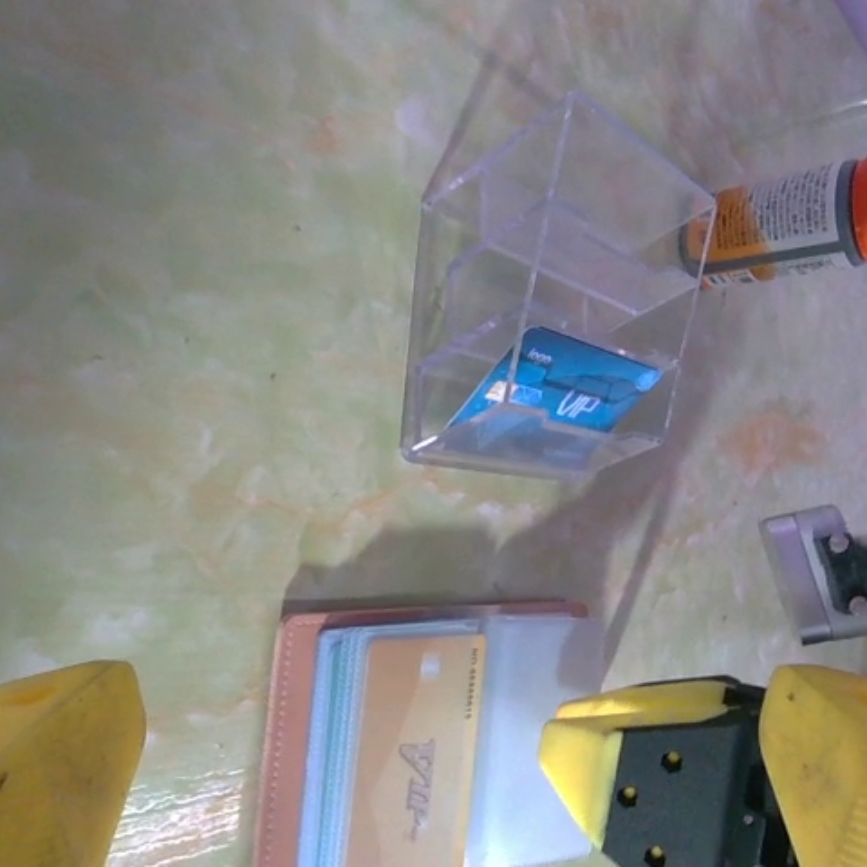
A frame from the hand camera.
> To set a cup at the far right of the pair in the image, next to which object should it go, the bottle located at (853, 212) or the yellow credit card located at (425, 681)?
the bottle
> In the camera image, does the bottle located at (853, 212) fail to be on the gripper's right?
no
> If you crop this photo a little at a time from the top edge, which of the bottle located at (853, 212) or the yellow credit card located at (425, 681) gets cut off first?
the bottle
